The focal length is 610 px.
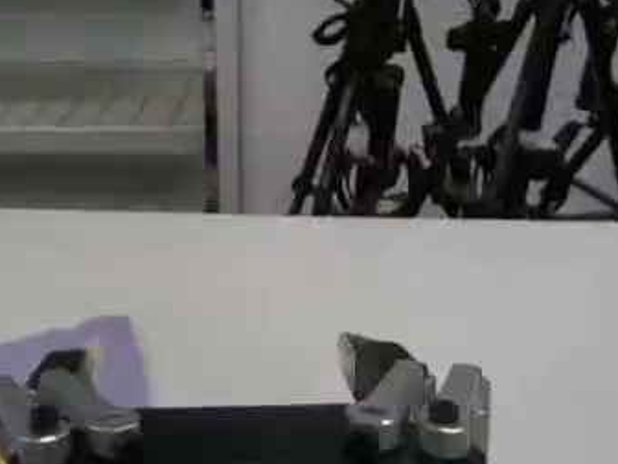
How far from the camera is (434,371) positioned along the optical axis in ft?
1.20

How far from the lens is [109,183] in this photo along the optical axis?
4.062 feet

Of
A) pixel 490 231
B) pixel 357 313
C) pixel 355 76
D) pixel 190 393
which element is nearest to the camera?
pixel 190 393

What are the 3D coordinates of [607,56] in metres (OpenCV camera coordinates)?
(0.474, -0.284, 1.065)

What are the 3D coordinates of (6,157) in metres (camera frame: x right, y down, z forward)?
(-0.635, -0.157, 1.195)

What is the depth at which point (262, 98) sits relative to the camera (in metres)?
1.23

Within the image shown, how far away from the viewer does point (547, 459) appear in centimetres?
31.8

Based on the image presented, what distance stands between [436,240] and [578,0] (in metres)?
0.69

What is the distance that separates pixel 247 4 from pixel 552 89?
577 mm

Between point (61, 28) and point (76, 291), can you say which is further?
point (61, 28)

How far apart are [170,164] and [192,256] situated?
2.716ft

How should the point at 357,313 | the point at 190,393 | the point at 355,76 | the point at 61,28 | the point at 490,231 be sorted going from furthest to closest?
the point at 61,28 > the point at 355,76 > the point at 490,231 > the point at 357,313 > the point at 190,393

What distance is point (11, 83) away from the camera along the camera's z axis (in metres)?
1.09

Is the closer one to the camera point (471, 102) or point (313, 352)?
point (313, 352)

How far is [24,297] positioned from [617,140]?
3.366ft

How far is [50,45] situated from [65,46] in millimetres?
31

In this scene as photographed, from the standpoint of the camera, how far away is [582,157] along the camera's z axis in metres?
1.19

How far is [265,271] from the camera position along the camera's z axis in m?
0.45

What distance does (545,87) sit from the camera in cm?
104.1

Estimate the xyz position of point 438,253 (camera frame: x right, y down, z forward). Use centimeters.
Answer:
(9.5, 1.6, 48.2)

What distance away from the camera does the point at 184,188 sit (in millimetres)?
1264

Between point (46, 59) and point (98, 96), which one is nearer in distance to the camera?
point (98, 96)

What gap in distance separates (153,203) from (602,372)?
1027 millimetres
